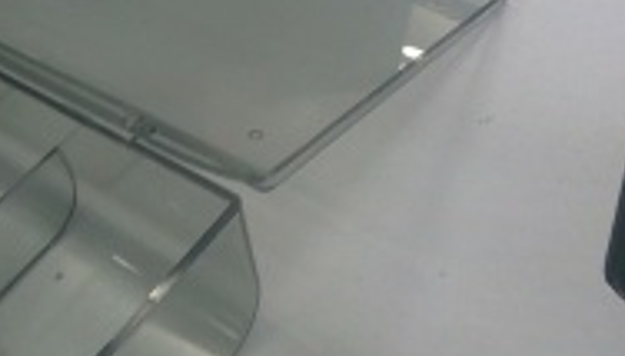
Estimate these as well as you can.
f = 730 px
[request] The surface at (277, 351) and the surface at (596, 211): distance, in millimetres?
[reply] roughly 82mm
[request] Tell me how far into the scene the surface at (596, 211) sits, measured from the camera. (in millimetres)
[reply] roughly 181mm
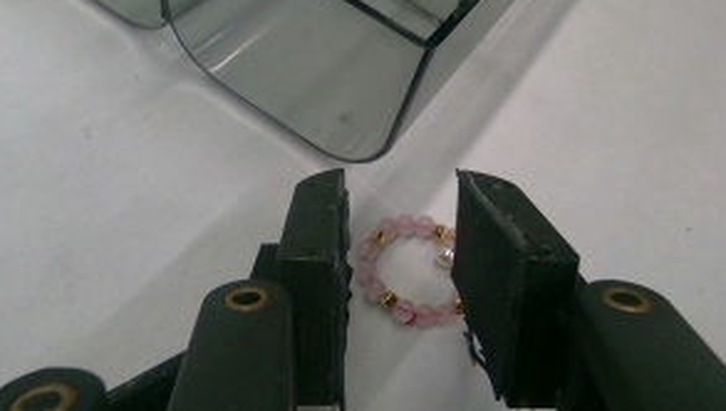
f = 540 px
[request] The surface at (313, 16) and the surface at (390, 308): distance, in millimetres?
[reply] roughly 60mm
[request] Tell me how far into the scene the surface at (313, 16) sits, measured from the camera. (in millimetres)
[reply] roughly 96mm
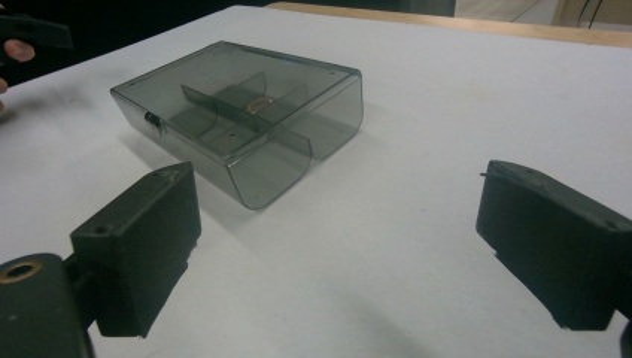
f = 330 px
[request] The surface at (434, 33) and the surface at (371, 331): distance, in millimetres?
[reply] roughly 371mm
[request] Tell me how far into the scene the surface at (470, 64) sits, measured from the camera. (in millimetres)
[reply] roughly 320mm
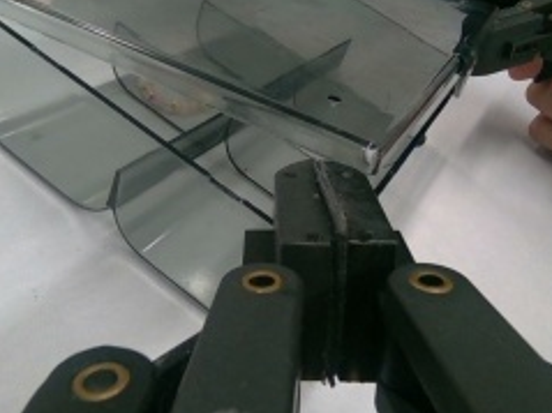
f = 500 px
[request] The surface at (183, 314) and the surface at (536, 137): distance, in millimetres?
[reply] roughly 277mm
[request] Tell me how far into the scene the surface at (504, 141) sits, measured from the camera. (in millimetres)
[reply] roughly 324mm
